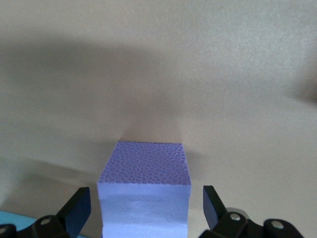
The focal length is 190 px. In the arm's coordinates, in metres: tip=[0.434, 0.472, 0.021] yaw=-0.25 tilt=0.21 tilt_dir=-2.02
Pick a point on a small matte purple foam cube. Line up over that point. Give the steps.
Small matte purple foam cube: pixel (144, 191)
Spot straight below the gripper: (146, 189)
Error right in the picture: about 0.002 m
Error up in the picture: about 0.028 m
Picture right, in the arm's axes = (cos(yaw), sin(yaw)) = (cos(-0.25), sin(-0.25)) = (0.969, -0.247)
Picture up, in the arm's axes = (-sin(yaw), cos(yaw)) = (0.247, 0.969)
Move = error right * picture right + error up * picture up = 0.002 * (0.969, -0.247) + 0.028 * (0.247, 0.969) = (0.009, 0.027) m
Target = tip + move = (0.434, 0.472) + (0.009, 0.027) = (0.443, 0.499) m
Length of the move = sqrt(0.009^2 + 0.027^2) = 0.028 m
Lined up before the move (within 0.02 m)? 0.028 >= 0.02, so no
